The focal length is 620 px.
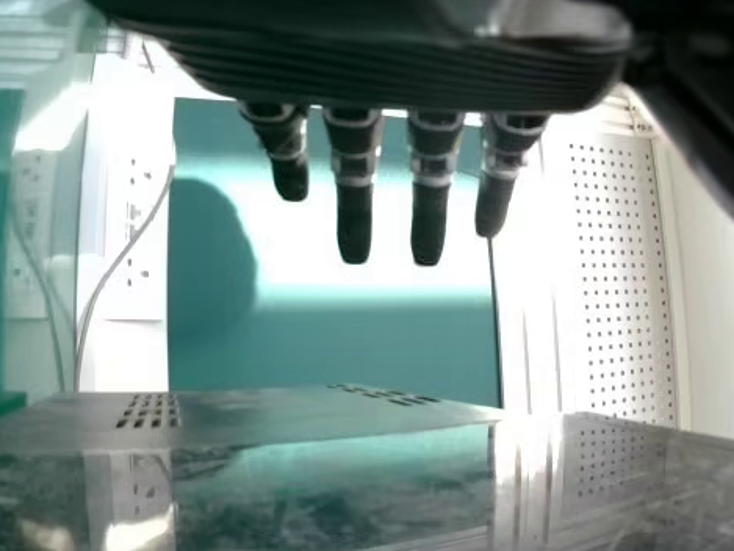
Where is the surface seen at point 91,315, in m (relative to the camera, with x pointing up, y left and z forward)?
(-0.032, 0.208, 0.444)

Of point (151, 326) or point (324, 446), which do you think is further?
point (151, 326)

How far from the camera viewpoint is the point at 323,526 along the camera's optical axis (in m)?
0.109

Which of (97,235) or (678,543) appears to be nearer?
(678,543)

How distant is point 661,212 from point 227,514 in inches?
32.11

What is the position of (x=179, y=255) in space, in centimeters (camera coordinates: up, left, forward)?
(1.7, 17.0, 55.0)

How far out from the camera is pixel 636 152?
0.785 m

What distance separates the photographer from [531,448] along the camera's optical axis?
0.540ft

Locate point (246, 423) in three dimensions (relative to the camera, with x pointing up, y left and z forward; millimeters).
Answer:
(-55, 44, 224)

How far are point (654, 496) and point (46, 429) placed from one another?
0.628ft

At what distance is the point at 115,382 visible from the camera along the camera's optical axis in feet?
1.509

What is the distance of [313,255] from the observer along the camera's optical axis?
1.989 ft

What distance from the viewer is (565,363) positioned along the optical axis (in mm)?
709

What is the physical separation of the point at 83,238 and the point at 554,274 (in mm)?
512

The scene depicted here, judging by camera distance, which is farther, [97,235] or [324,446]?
[97,235]

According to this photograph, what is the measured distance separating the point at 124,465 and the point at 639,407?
2.457 feet

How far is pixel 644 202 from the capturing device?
78.6 cm

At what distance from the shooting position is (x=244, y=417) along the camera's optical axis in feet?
0.790

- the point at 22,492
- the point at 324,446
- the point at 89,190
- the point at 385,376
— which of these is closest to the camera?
the point at 22,492

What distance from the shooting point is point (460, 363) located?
2.181 feet

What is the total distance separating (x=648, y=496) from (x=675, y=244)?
0.769 m

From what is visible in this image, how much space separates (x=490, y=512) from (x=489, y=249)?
588 millimetres

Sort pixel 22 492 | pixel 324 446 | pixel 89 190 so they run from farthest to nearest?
pixel 89 190
pixel 324 446
pixel 22 492
